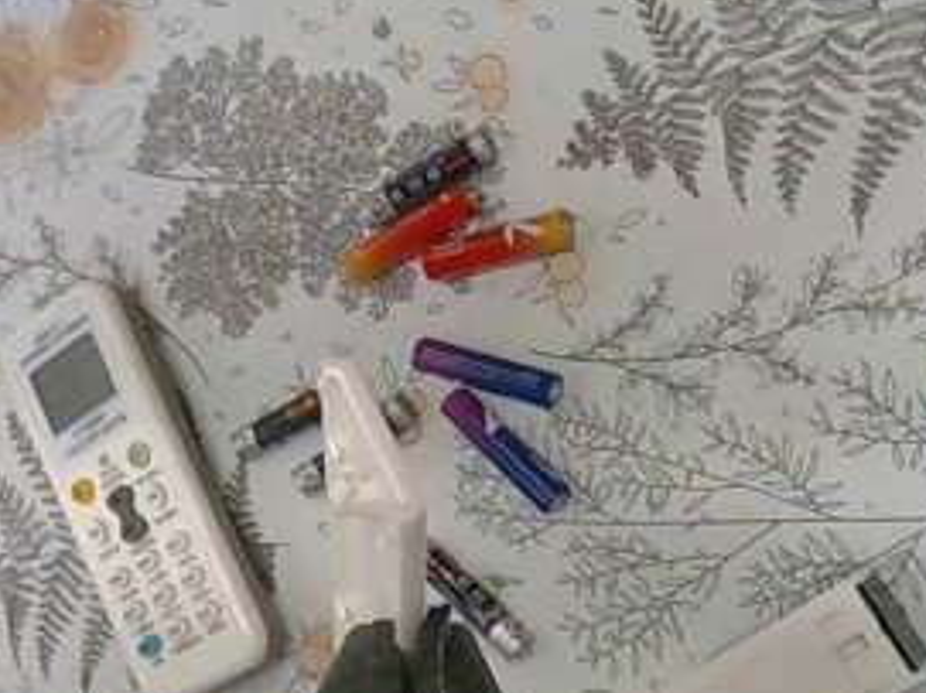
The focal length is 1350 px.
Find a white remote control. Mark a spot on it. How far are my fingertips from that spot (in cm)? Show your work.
Where the fingertips would meet: pixel (415, 659), depth ≈ 14.9 cm
White remote control: pixel (165, 564), depth ≈ 40.6 cm
Forward = object depth - fingertip depth = 40.6 - 14.9 = 25.7 cm
Right of the fingertips ≈ -7.8 cm
Down from the fingertips ≈ 0.5 cm
Distance = √(forward² + right² + down²) = √(25.7² + (-7.8)² + 0.5²) = 26.9 cm
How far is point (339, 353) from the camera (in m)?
0.401
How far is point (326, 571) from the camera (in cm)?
40.7
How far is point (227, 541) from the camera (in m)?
0.403
